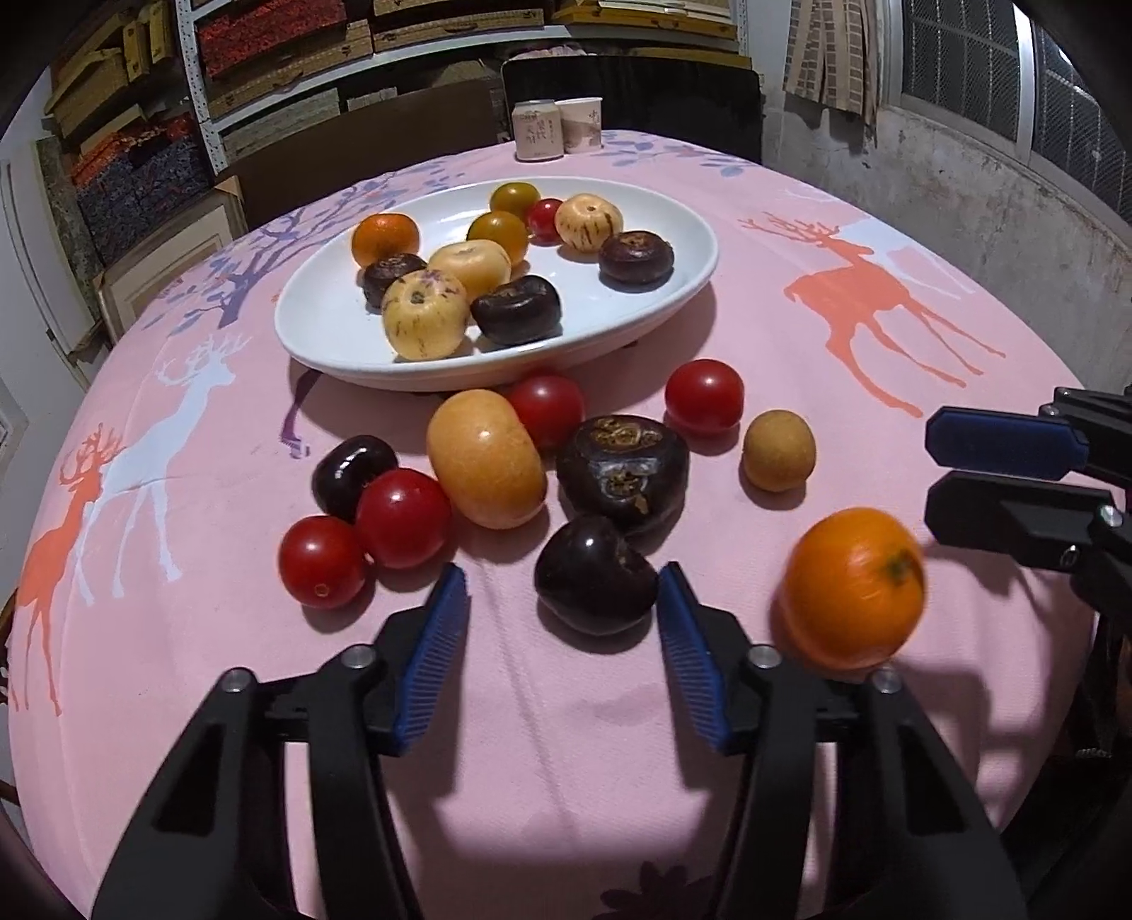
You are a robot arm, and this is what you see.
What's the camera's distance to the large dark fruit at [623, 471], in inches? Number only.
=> 5.0
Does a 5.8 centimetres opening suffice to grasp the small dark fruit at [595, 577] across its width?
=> Yes
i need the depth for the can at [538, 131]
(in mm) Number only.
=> 453
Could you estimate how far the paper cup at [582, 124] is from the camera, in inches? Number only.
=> 18.5
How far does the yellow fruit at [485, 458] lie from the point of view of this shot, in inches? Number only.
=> 4.7
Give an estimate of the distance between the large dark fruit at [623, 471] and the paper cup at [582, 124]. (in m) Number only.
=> 0.590
